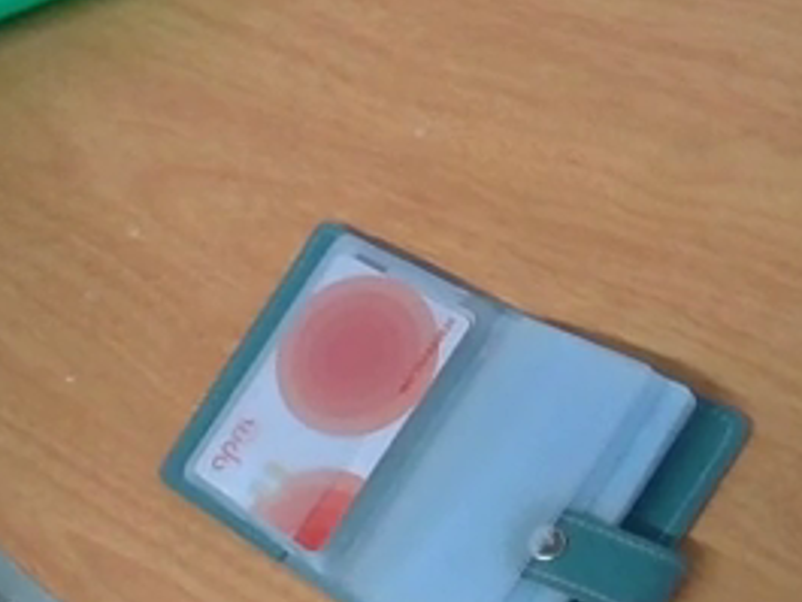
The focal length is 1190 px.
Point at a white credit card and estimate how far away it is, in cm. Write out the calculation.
Location: (355, 358)
Endpoints: (248, 516), (406, 279)
Size in pixels = √((406 − 248)² + (516 − 279)²) = 285 px
Physical size ≈ 8.8 cm
Depth = focal length × physical size ÷ size in pixels = 1190 × 8.8 ÷ 285 = 36.7 cm
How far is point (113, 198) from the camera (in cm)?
45.7
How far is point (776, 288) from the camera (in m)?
0.33
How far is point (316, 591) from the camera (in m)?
0.36
